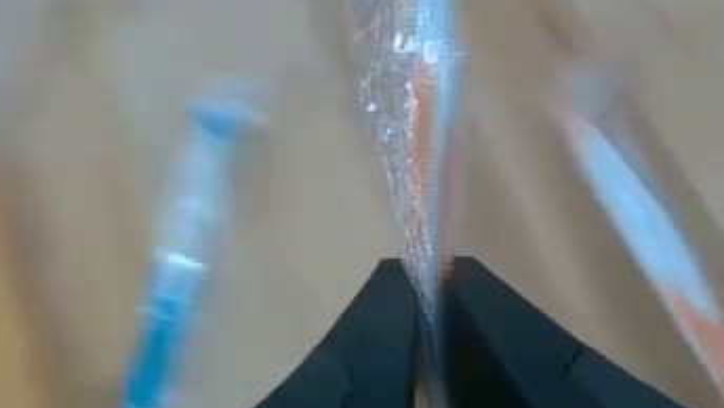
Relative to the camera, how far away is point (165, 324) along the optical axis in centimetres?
23.6

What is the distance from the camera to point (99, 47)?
11.43 inches

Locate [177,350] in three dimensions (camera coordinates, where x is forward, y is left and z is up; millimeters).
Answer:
(233, 62, -49)

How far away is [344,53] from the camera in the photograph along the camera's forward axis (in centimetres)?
23.8

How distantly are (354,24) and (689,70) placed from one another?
0.110m

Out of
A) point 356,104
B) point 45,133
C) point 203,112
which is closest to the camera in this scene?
point 356,104

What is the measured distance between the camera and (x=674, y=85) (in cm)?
18.9

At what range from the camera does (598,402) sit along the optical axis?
6.3 centimetres

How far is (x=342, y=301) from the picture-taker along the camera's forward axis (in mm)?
214

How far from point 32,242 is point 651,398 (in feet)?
0.866

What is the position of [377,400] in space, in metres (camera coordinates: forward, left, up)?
(0.063, -0.001, -0.018)

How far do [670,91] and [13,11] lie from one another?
293mm

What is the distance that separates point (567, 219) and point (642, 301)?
2.9 centimetres

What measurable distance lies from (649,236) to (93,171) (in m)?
0.206

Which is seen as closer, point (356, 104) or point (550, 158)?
point (550, 158)

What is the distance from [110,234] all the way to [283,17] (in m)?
0.104

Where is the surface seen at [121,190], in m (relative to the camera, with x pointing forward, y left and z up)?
(0.263, 0.092, 0.006)

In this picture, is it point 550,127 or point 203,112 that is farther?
point 203,112

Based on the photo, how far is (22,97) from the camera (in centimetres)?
30.2

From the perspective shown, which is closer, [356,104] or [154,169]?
[356,104]

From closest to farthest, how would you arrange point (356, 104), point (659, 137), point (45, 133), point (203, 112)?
point (659, 137)
point (356, 104)
point (203, 112)
point (45, 133)

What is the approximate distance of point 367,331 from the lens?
0.079 metres

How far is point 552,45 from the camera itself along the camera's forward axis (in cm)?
20.7
